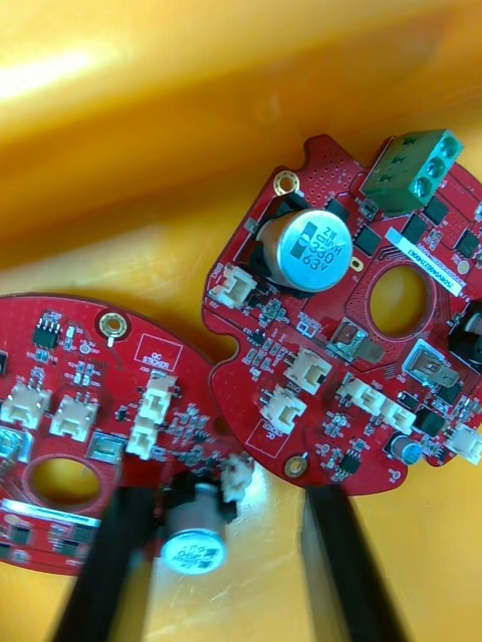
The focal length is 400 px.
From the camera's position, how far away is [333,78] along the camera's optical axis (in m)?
0.09

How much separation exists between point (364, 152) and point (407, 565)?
136 millimetres

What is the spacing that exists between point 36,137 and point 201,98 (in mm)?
38

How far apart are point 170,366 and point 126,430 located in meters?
0.02

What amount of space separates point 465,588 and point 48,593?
0.473 ft

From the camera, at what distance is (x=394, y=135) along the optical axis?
3.68 inches

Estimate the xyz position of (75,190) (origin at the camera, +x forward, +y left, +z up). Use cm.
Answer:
(9.1, 3.6, 2.8)

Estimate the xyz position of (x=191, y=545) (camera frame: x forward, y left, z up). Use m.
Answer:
(0.092, 0.010, -0.055)

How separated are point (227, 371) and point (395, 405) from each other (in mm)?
42

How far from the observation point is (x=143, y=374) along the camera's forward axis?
3.72 inches

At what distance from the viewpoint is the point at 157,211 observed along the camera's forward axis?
94 millimetres

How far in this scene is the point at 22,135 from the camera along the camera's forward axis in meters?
0.09

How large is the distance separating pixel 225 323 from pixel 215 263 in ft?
0.05

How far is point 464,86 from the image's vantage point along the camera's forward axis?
0.10 m

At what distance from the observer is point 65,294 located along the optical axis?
0.10m

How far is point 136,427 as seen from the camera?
0.311ft

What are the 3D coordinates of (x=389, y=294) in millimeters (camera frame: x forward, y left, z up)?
(105, -42, 5)

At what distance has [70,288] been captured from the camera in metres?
0.10
